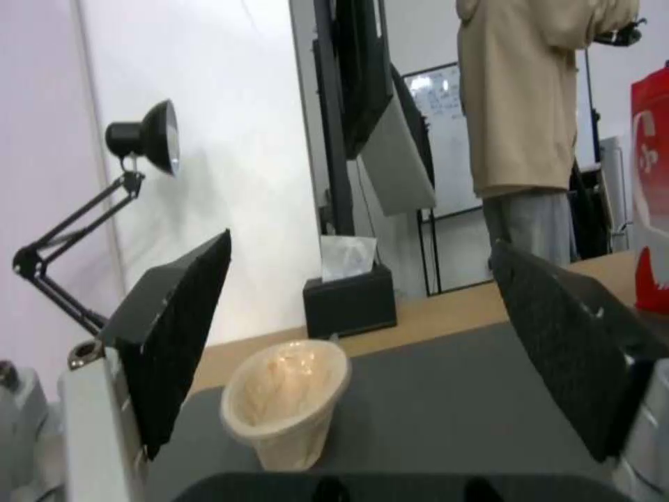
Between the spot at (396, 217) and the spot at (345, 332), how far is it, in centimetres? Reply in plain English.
Straight-line distance, the spot at (345, 332) to the spot at (396, 217): 235.8 centimeters.
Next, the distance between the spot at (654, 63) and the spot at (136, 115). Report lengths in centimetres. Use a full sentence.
A straight line from the spot at (654, 63) to the spot at (136, 115) would be 400.7 centimeters long.
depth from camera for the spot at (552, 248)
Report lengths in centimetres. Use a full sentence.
The spot at (552, 248) appears at a camera distance of 120.2 centimeters.
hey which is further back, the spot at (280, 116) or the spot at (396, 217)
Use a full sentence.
Depth comparison of the spot at (280, 116) and the spot at (396, 217): the farther is the spot at (396, 217).
